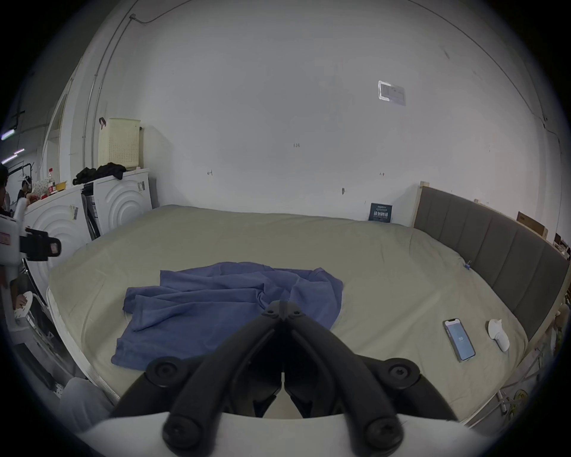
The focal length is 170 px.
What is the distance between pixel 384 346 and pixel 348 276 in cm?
25.5

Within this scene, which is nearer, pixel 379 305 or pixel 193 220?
pixel 379 305

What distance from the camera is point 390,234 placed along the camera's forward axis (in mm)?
833

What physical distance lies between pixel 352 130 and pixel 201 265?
113.2 cm

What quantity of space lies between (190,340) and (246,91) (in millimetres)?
1349

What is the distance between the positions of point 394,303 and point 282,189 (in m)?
0.947

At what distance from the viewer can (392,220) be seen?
3.634 ft

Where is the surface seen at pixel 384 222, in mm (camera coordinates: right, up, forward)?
(732, 50, 1115)

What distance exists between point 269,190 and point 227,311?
36.74 inches

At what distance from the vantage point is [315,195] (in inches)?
44.06

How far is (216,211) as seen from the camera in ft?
3.613

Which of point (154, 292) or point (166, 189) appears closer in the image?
point (154, 292)

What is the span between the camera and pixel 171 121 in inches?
39.87

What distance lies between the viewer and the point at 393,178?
1005 mm

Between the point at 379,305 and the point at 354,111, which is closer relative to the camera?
the point at 379,305

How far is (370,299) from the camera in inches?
15.77

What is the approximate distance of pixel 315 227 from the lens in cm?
89.9

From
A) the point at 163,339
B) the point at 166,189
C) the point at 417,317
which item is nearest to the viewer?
the point at 163,339

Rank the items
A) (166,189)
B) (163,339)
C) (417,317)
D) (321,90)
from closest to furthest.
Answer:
(163,339) < (417,317) < (321,90) < (166,189)

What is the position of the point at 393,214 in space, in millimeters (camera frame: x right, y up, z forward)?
(803, 108, 1090)

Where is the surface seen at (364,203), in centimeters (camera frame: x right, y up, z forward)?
(55.3, 17.7, 109.8)

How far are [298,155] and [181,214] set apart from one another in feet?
2.860

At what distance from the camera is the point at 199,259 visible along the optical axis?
1.760ft
